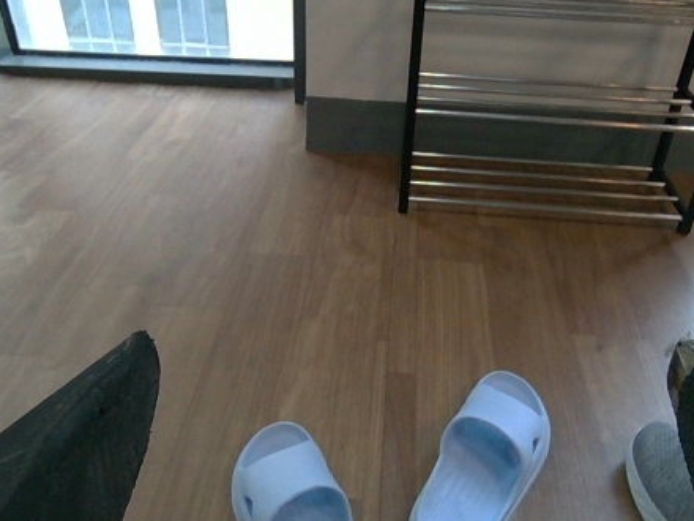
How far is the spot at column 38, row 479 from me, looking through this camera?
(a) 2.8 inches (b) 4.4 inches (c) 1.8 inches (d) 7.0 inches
a
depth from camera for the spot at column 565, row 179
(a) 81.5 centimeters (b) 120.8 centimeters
b
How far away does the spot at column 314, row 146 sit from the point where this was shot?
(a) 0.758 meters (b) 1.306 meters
b
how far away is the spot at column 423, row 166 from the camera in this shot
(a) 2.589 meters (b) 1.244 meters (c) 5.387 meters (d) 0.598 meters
b
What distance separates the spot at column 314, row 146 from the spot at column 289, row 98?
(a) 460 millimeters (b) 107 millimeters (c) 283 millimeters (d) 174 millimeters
c
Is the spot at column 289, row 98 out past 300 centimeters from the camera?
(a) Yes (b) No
b
